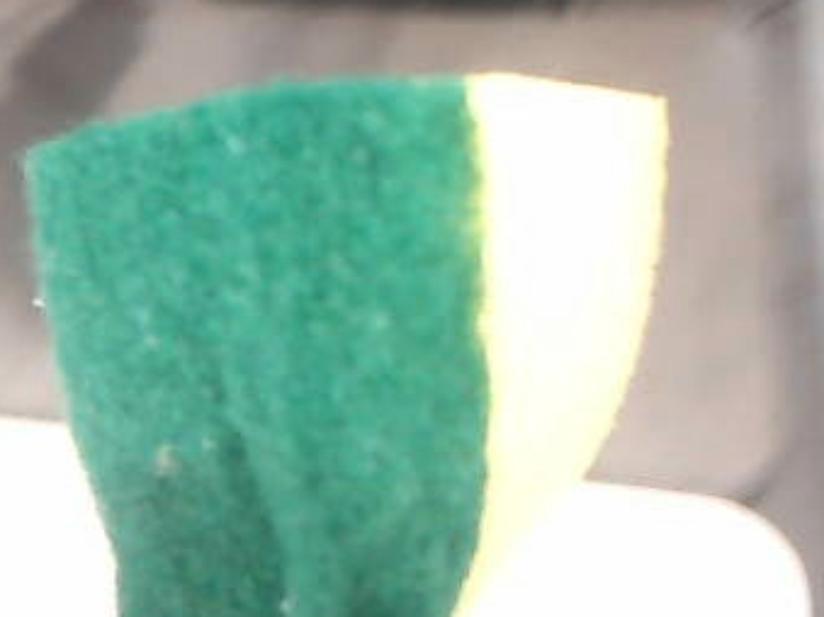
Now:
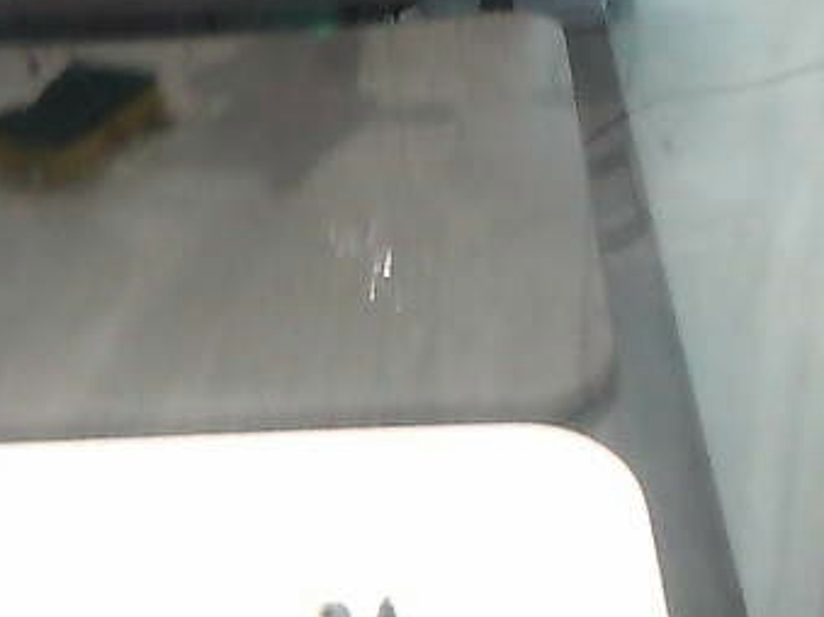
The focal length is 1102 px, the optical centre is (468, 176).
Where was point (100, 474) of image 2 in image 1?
hidden
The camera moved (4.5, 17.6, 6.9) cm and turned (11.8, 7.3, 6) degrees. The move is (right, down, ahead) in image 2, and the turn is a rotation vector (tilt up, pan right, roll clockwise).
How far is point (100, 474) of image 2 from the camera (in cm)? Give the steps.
Same point in image 1: hidden, so can't triangulate
Depth ≈ 45.6 cm
